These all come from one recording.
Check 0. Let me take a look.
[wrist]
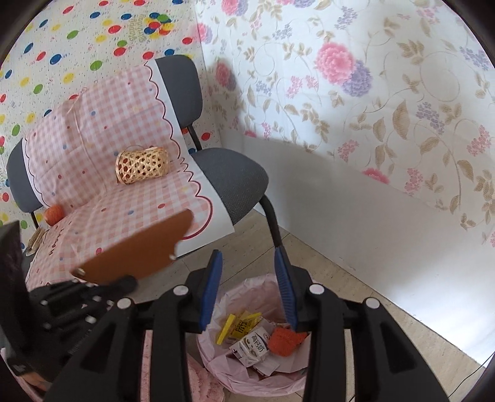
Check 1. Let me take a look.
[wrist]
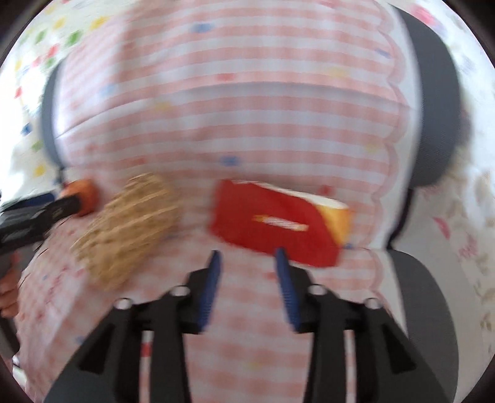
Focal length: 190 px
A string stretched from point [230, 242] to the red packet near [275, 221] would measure 5.9 centimeters.
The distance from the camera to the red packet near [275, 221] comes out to 21.3 centimeters.
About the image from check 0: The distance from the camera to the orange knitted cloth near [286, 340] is 36.7 centimeters.
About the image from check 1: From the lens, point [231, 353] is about 12.6 centimeters away.
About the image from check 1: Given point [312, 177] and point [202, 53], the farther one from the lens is point [312, 177].
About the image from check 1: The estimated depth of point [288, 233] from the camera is 20.8 centimeters.
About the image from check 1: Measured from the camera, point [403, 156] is 17.4 centimeters away.
